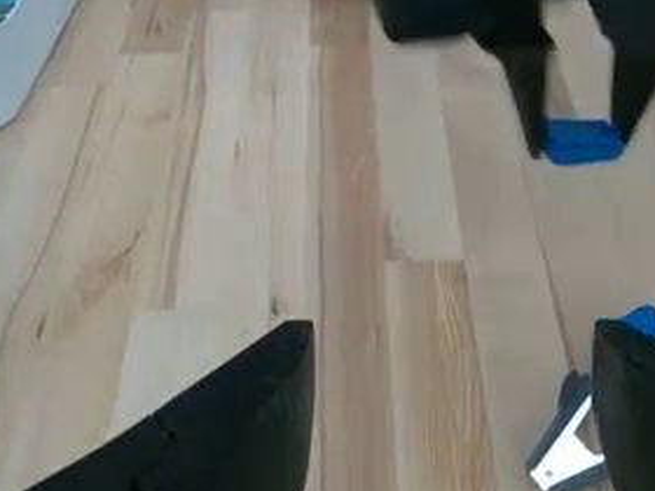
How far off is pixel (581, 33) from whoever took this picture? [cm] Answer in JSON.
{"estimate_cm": 53.5}

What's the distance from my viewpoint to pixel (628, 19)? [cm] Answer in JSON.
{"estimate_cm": 25.5}

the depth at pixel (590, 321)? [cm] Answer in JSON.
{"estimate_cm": 38.4}

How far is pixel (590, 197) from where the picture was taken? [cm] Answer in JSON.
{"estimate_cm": 43.7}

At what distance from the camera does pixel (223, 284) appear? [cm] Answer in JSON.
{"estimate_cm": 40.9}

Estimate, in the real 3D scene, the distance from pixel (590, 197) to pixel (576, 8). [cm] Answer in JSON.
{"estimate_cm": 19.6}

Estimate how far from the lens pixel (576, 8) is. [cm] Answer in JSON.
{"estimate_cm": 55.6}

